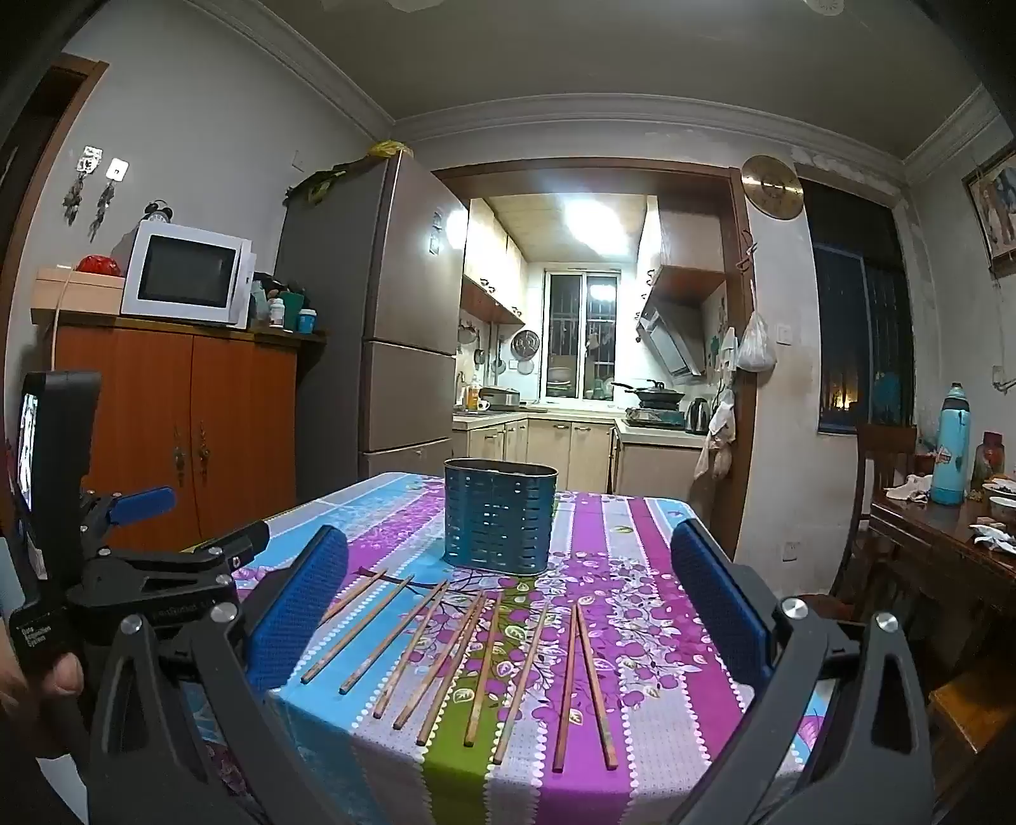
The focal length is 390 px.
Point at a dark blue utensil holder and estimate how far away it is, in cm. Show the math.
Location: (499, 505)
Opposite edges: (445, 511), (551, 522)
Apparent size = √((551 - 445)² + (522 - 511)²) = 107 px
Physical size ≈ 14.1 cm
Distance from the camera = focal length × physical size / apparent size = 390 × 14.1 / 107 = 51.4 cm
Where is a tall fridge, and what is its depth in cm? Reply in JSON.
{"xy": [372, 256], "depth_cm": 111.9}
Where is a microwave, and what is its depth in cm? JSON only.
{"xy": [188, 285], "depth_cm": 67.5}
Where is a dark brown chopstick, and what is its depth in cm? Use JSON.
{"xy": [583, 631], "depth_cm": 34.9}
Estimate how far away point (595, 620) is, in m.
0.38
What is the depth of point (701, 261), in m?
1.71
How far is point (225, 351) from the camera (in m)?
0.83
